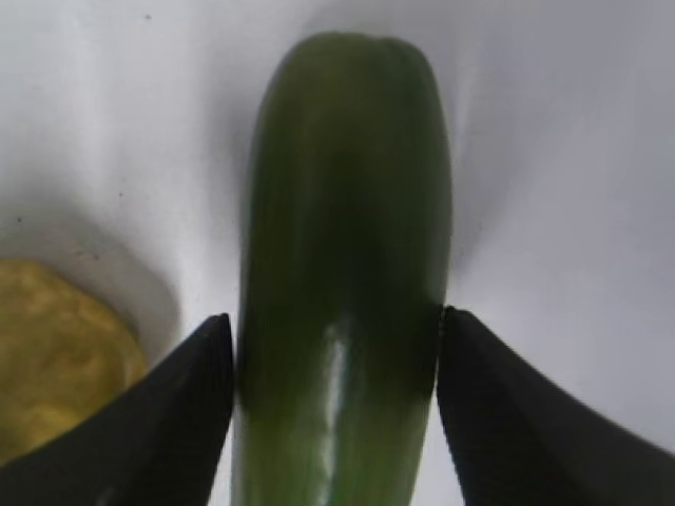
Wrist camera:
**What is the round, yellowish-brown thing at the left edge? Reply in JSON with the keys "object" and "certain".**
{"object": "round yellowish-brown item with a bumpy surface, possibly food", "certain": false}

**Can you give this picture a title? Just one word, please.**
Grasp

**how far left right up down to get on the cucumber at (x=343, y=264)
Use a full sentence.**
The gripper is lined up with the cucumber at (x=343, y=264) once it moves 0.1 cm to the right and 2.8 cm up.

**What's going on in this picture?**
Two dark gripper fingers are on either side of a long, dark green object that looks like a cucumber or zucchini, with a round yellowish-brown object at the left on a pale surface.

